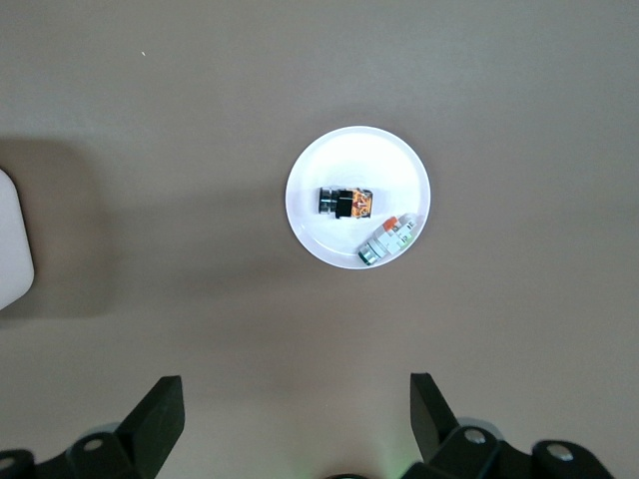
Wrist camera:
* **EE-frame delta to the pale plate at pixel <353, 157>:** Right: 55 millimeters; up: 127 millimeters; forward: 346 millimeters
